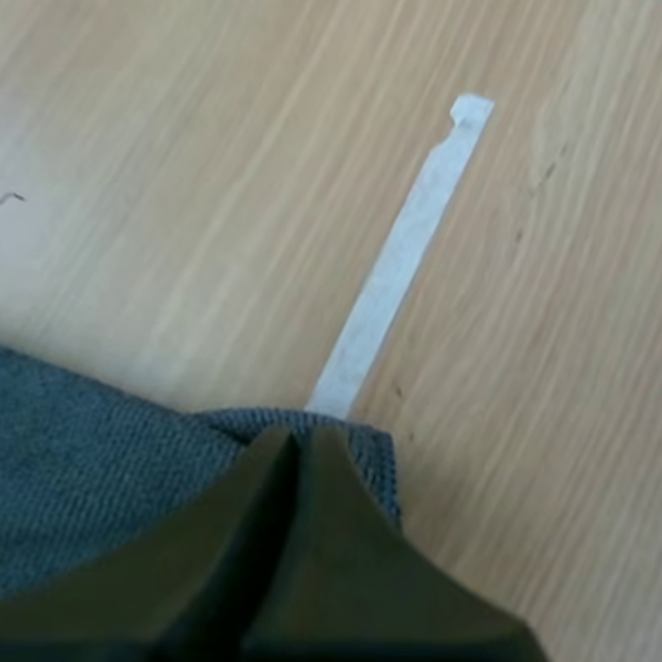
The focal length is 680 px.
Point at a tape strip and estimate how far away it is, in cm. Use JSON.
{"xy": [341, 383], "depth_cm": 19.1}
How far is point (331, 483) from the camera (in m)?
0.092
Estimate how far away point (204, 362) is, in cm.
19.8
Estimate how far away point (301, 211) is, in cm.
20.9
